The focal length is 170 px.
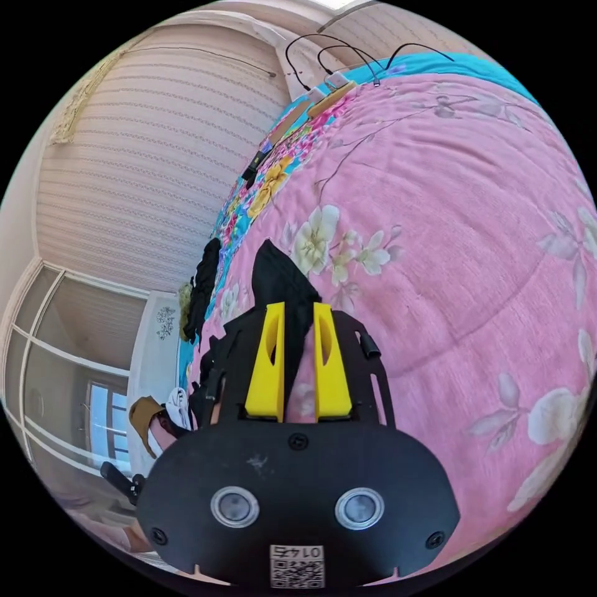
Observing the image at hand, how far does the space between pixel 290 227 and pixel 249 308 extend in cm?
14.0

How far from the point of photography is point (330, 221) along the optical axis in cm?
16.1

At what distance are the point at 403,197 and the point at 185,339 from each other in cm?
123.9

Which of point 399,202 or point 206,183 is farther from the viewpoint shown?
point 206,183

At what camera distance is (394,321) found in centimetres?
10.2

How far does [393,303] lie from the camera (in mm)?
105

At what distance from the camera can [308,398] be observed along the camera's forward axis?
0.451ft

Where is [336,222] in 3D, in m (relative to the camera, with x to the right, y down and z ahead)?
(0.035, -0.079, 0.155)

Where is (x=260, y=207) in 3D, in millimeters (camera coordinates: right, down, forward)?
(-100, -246, 393)

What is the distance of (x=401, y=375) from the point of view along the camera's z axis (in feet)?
0.297

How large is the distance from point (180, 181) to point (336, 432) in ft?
4.958

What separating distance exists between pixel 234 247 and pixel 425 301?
502 mm

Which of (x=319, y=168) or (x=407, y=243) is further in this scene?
(x=319, y=168)

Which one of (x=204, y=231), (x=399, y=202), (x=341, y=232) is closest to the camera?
(x=399, y=202)

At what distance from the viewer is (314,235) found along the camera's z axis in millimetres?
177

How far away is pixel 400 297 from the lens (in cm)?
10.2

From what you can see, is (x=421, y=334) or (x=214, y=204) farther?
(x=214, y=204)

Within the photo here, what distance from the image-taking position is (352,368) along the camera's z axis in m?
0.073

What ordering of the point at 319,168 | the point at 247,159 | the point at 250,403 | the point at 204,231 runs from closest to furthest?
the point at 250,403, the point at 319,168, the point at 247,159, the point at 204,231

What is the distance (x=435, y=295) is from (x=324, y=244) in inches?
4.37

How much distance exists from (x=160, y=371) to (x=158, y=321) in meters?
0.468

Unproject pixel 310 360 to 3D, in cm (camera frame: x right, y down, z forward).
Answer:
(0.9, 4.9, 15.1)

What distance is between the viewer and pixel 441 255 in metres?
0.084
